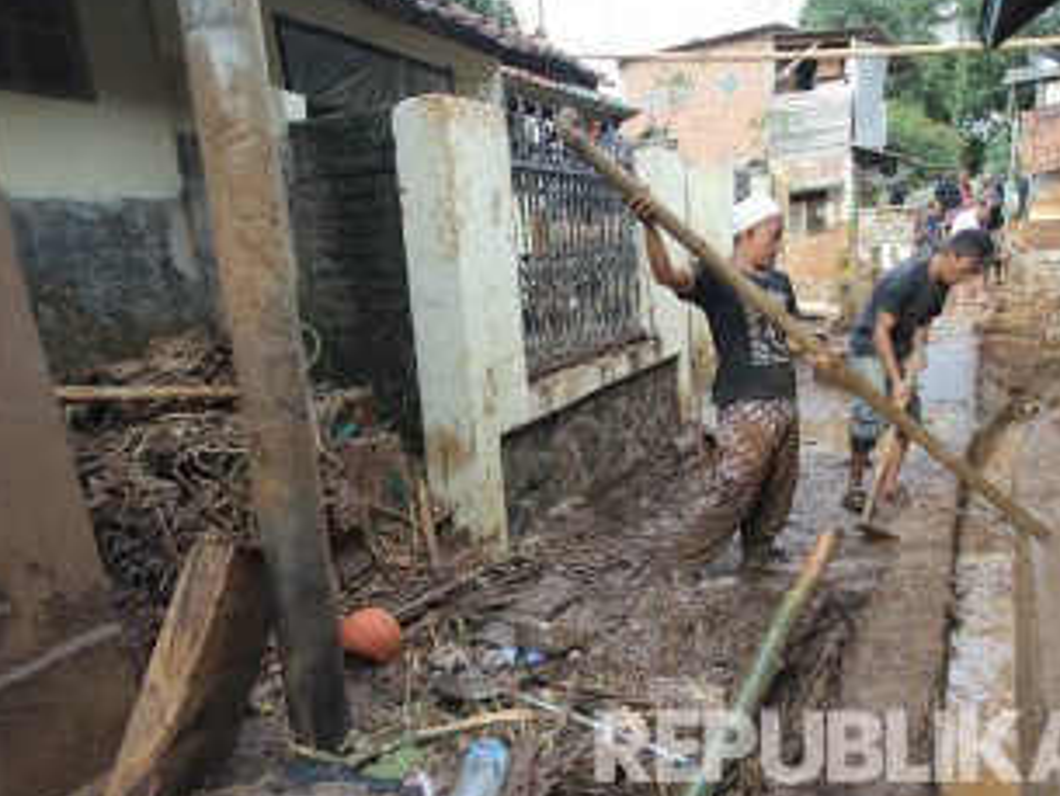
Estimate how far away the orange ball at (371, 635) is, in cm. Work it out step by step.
Edge pixels: (340, 635), (403, 635)
True size ~ 27.8 cm
Size in the image = 403 - 340 = 63 px
Focal length ~ 850 px
Distance = focal length * true size / size in the image = 850 * 27.8 / 63 = 375.1 cm
